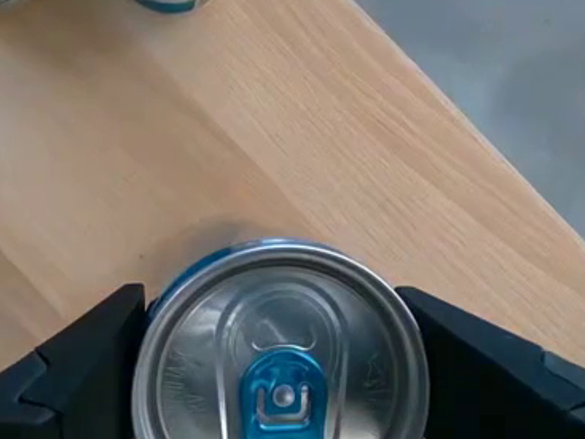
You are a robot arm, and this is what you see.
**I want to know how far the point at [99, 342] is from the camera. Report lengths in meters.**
Approximately 0.073 meters

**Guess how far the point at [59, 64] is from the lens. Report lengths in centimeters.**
Approximately 21.9 centimeters

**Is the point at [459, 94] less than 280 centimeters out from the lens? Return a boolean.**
True

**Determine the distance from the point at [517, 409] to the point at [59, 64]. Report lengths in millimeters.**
Approximately 220 millimeters

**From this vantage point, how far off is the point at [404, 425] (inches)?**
Approximately 3.5 inches

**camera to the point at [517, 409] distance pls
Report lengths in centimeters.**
Approximately 6.9 centimeters

